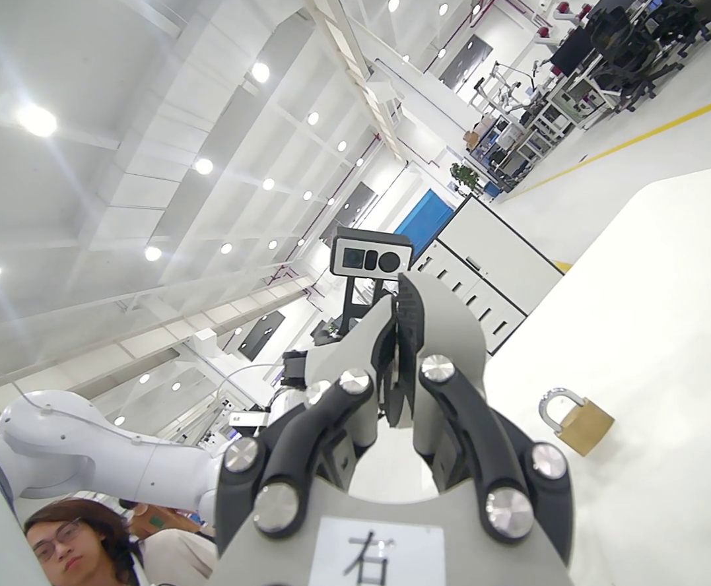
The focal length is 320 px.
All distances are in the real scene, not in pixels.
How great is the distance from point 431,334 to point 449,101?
16.993ft

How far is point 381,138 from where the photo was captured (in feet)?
19.362

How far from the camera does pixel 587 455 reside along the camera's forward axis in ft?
0.808

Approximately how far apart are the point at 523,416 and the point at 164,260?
191.21 inches

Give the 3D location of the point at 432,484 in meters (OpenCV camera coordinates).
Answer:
(0.111, 0.272, 0.438)

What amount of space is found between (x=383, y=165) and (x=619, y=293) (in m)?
6.062

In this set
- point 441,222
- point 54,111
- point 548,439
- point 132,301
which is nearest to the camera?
point 548,439

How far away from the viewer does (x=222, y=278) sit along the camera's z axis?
18.039ft

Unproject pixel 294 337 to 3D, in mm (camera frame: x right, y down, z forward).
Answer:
(-1050, 776, 5825)

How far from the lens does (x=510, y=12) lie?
494.5 centimetres

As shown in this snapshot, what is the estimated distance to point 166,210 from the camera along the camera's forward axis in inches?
150.95

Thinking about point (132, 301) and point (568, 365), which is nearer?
point (568, 365)

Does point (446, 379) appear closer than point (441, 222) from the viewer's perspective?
Yes

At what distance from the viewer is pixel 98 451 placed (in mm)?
413

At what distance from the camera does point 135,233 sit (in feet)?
12.021

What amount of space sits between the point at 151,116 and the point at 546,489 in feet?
12.495

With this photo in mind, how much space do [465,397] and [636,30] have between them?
4.505m

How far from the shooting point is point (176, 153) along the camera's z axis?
3368 mm

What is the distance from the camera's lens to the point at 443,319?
10.0cm

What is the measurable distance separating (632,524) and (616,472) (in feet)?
0.135

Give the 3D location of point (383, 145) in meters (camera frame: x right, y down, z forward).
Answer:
(0.567, -2.799, 5.912)

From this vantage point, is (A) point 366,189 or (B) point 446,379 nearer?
(B) point 446,379

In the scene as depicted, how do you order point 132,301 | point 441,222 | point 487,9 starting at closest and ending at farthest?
point 441,222 → point 132,301 → point 487,9
